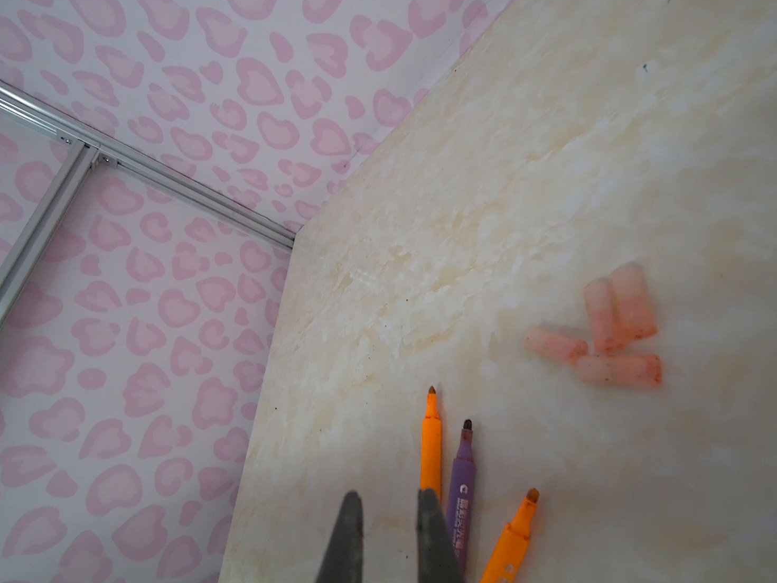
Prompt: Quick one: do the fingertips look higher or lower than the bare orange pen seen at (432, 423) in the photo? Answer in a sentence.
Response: In the photo, the fingertips appear lower than the bare orange pen seen at (432, 423).

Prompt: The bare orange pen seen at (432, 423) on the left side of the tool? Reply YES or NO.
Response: NO.

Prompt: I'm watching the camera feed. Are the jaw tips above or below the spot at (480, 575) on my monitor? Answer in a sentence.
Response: In the frame, the jaw tips are above the spot at (480, 575).

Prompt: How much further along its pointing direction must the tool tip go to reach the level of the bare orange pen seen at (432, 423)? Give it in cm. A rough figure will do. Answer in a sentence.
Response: The fingertips would draw level with the bare orange pen seen at (432, 423) after a forward move of 15 cm.

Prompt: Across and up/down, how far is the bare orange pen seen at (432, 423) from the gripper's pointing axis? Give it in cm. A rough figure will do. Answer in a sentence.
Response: The sideways and vertical offset from the gripper's axis to the bare orange pen seen at (432, 423) is 4 cm to the right and 11 cm down.

